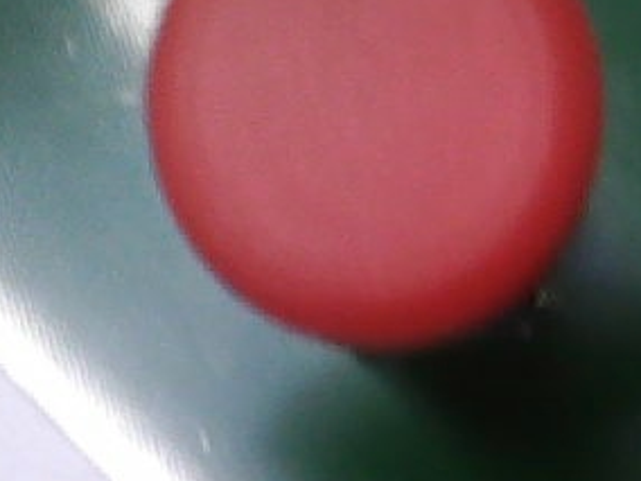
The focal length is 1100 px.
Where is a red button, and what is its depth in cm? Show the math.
Position in the image: (375, 73)
Edges: (161, 29), (592, 173)
Span in pixels = sqrt((592 - 161)**2 + (173 - 29)**2) = 454 px
Actual span ~ 3.1 cm
Distance = focal length * actual span / span in pixels = 1100 * 3.1 / 454 = 7.5 cm
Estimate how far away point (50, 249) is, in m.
0.165
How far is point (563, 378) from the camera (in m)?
0.163
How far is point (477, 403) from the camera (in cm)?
16.3
